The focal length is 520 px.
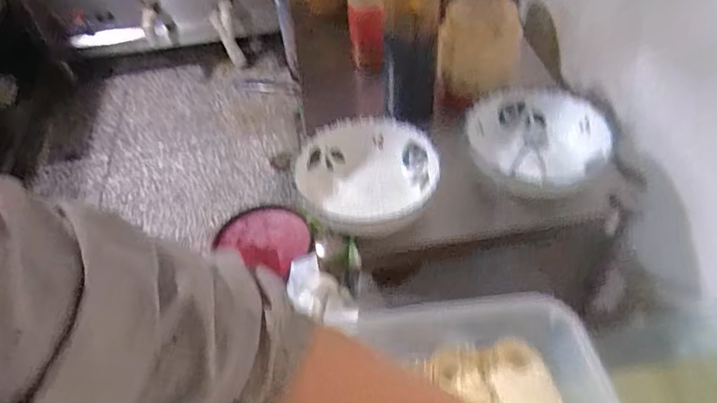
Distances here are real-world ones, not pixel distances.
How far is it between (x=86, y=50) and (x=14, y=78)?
0.356 meters

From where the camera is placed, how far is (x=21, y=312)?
190 millimetres

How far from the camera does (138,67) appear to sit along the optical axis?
1.982 meters

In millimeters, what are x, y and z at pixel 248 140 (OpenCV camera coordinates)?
(-384, -214, 1811)

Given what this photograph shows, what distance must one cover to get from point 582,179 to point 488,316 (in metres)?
0.246

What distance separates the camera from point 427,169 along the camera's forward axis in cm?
61.5

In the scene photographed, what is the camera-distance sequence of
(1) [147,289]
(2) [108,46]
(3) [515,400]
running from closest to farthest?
(1) [147,289] < (3) [515,400] < (2) [108,46]

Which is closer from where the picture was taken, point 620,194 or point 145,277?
point 145,277

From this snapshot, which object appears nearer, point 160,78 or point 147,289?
point 147,289

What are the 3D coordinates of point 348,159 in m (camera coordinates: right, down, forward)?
(-0.013, -0.054, 0.673)

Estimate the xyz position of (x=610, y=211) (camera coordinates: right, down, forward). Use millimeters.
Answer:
(296, 11, 608)

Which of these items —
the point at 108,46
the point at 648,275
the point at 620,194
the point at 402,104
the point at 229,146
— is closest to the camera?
the point at 620,194

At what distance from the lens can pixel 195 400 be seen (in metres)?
0.237

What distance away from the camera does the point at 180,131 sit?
1827 millimetres

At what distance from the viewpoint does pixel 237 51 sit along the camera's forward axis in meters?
2.126

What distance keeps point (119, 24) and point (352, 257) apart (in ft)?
6.021

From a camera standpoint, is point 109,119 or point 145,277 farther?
point 109,119

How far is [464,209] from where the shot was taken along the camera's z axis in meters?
0.689

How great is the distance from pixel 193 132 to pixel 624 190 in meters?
1.498

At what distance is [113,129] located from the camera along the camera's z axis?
1.951 meters

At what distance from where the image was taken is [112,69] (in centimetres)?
200.8

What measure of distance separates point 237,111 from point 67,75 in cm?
72.4

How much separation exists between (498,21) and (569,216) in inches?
10.99
